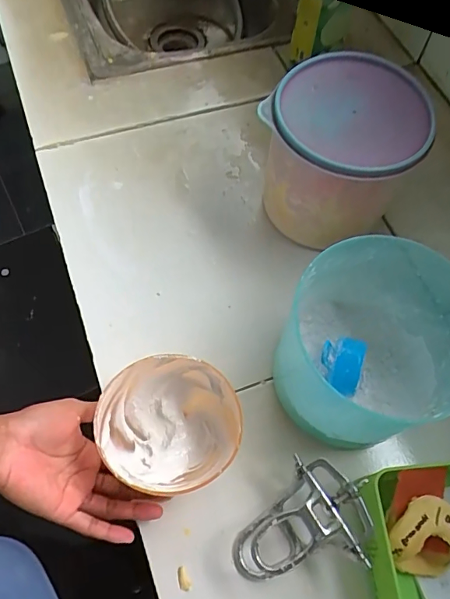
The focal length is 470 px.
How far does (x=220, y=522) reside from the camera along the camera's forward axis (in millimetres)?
437

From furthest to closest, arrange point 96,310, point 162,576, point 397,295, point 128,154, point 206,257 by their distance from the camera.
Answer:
point 128,154 → point 206,257 → point 96,310 → point 397,295 → point 162,576

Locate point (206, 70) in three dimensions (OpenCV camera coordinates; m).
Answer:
(-0.029, -0.362, 0.739)

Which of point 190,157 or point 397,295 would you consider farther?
point 190,157

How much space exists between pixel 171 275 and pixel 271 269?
120mm

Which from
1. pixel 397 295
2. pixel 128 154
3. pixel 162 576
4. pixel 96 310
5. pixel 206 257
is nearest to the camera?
pixel 162 576

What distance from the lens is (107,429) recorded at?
0.408 m

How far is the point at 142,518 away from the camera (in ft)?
1.366

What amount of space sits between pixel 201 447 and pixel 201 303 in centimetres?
16.7

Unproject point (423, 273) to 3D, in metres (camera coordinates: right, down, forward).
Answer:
(0.182, -0.024, 0.428)

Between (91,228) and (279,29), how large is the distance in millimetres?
524

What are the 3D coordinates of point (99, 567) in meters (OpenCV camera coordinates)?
(-0.295, 0.630, 1.099)

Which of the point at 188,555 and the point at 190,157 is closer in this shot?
the point at 188,555

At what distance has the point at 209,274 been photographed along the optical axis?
0.560m

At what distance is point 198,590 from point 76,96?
0.654 meters

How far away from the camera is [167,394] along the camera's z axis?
1.519 feet

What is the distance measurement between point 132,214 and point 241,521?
1.228ft

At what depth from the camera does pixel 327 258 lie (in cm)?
41.8

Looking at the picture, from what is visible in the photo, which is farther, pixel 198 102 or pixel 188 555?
pixel 198 102

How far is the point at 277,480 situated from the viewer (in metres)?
0.459

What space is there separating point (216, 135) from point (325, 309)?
1.020 feet

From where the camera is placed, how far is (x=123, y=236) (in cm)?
57.0

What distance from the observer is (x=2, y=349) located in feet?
4.521
